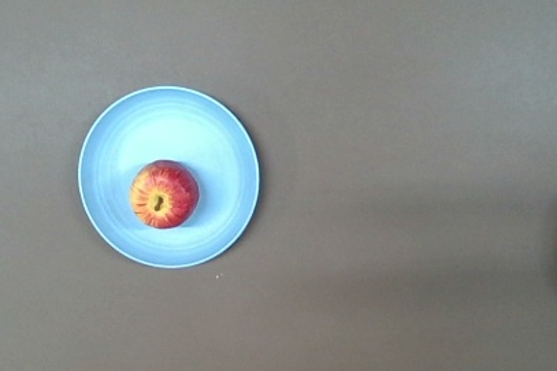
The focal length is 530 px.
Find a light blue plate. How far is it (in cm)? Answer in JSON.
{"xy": [174, 123], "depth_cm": 58.9}
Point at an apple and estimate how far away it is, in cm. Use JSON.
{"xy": [163, 195], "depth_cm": 54.7}
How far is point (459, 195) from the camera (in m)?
0.61
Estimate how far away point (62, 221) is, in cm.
61.9
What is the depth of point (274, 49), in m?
0.58
